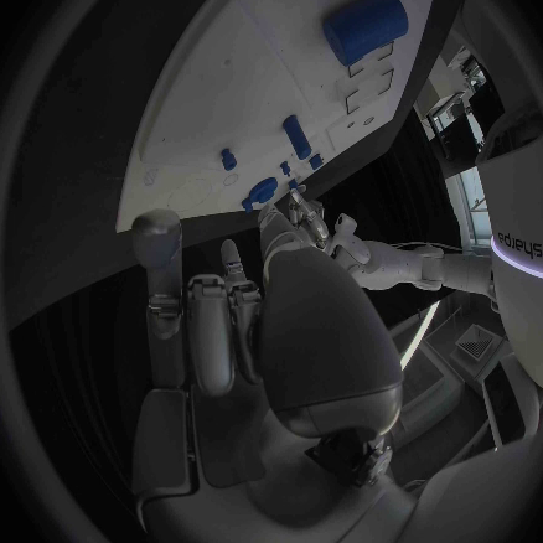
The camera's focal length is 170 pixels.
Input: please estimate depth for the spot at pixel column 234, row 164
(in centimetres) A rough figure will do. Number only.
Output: 14
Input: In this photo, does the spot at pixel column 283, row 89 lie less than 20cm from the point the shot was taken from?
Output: yes
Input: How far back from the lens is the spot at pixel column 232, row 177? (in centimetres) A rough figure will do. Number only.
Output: 22
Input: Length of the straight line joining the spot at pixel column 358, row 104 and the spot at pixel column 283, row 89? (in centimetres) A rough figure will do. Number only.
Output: 12
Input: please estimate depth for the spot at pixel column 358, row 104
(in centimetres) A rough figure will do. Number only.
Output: 15
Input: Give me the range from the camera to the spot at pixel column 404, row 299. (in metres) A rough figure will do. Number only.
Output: 1.18
